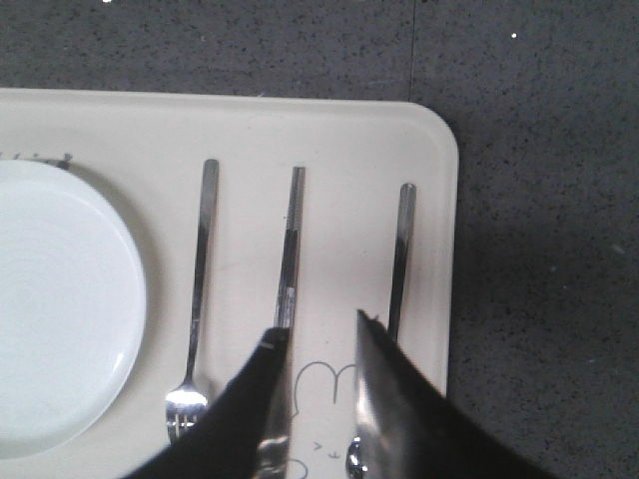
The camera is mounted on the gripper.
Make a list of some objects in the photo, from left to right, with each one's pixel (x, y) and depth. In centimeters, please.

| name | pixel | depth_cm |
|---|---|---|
| white plate | [73, 296] | 31.0 |
| white tray | [145, 153] | 31.8 |
| silver fork | [185, 404] | 29.9 |
| silver spoon | [395, 312] | 29.3 |

